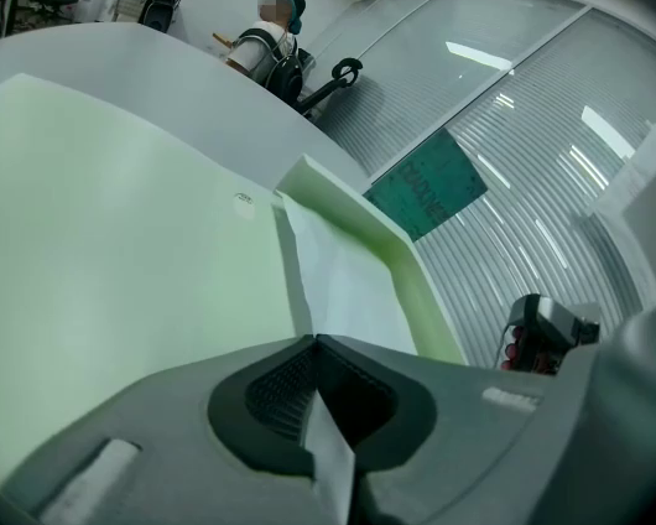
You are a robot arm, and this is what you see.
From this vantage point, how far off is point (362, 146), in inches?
about 32in

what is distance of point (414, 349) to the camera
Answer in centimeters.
about 23cm

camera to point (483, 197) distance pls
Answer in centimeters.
about 44cm

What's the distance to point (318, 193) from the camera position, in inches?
about 7in

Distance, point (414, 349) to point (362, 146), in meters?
about 0.89m

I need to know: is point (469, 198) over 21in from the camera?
no

